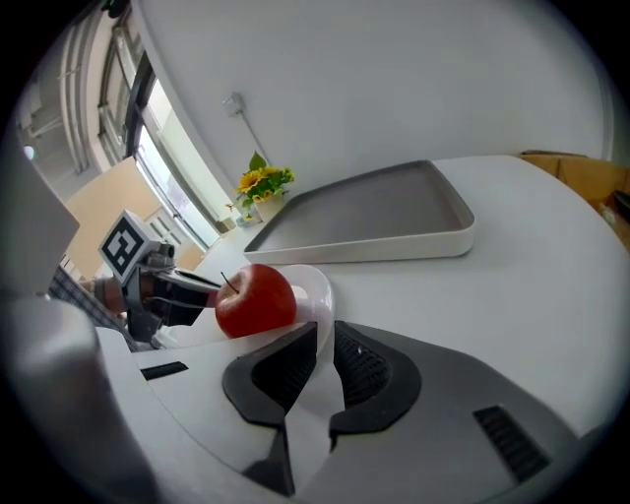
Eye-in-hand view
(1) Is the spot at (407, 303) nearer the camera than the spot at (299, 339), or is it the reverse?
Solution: the spot at (299, 339)
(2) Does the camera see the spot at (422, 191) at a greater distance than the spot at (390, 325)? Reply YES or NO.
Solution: YES
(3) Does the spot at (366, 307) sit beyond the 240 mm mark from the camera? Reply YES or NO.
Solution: NO
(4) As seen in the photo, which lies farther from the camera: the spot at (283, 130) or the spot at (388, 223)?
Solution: the spot at (283, 130)
